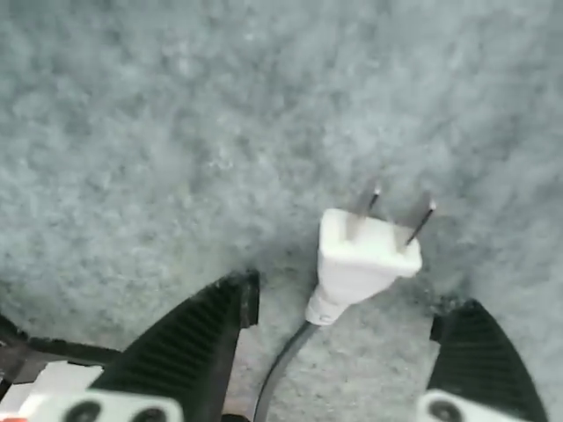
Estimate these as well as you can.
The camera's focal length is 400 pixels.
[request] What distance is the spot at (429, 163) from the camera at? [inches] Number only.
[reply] 3.3
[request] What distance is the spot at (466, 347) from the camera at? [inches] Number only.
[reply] 3.7
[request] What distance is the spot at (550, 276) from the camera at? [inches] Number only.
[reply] 4.0
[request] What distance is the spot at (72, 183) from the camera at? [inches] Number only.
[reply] 3.9
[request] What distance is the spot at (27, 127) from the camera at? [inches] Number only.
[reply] 3.6
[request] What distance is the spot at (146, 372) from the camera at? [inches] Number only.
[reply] 3.3
